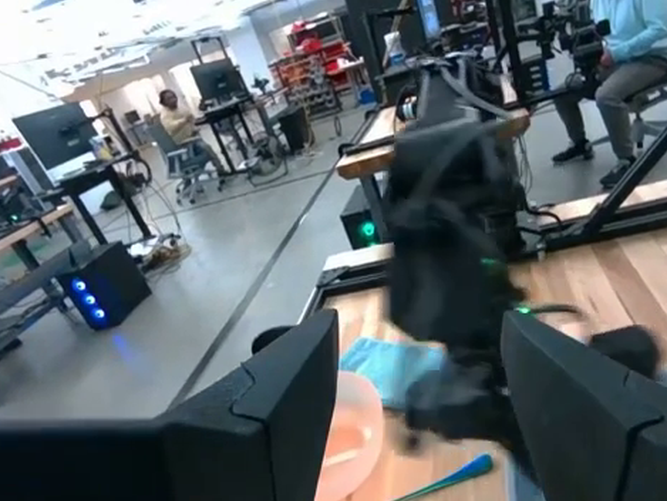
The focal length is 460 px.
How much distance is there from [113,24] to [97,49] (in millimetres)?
310

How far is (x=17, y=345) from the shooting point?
3.798 m

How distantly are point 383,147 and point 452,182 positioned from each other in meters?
1.682

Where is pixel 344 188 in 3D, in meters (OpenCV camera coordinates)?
(0.124, -0.605, 4.544)

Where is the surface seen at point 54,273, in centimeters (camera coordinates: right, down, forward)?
(-192.5, 16.5, 342.1)

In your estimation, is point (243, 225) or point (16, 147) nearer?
point (16, 147)

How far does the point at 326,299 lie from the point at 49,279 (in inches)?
125.26

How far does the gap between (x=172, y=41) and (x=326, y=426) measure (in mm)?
6175

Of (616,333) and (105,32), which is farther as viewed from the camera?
(105,32)

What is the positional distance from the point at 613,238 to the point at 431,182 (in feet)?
1.937

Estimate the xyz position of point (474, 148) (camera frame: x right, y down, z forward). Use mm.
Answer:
(94, -68, 298)

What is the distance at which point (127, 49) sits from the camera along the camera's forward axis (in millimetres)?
5352

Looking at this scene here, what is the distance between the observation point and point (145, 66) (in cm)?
545.4

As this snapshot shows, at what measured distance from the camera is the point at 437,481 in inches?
18.69

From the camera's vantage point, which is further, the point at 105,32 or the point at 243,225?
the point at 105,32

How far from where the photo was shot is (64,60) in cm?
514.3

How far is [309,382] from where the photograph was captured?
0.078 metres

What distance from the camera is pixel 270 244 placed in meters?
3.914

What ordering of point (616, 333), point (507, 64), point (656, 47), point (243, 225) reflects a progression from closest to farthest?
point (616, 333)
point (507, 64)
point (656, 47)
point (243, 225)

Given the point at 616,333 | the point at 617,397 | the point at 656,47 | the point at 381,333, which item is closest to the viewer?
the point at 617,397

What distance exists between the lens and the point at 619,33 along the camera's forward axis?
243.8 centimetres

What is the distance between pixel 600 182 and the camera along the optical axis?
2.781 metres

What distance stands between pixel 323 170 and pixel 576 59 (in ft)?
13.279
